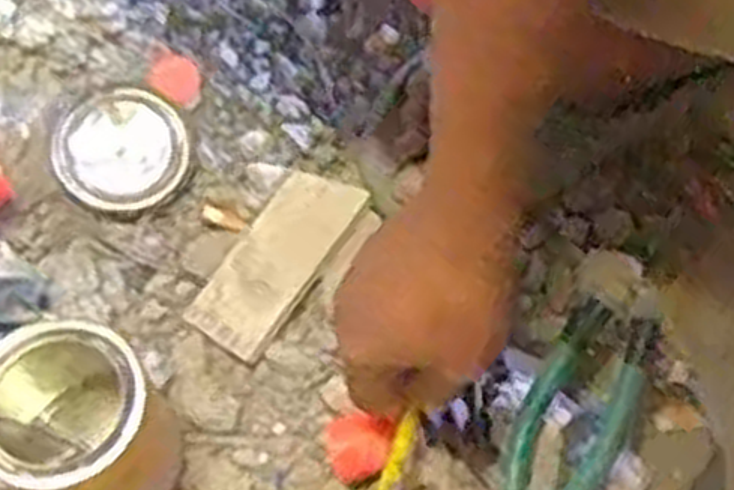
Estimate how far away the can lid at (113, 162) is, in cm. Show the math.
Endpoints: (49, 153), (193, 153)
Physical span ≈ 8.5 cm
Apparent span = 193 - 49 = 144 px
Focal length ≈ 1200 px
Depth = focal length * physical span / apparent span = 1200 * 8.5 / 144 = 70.8 cm
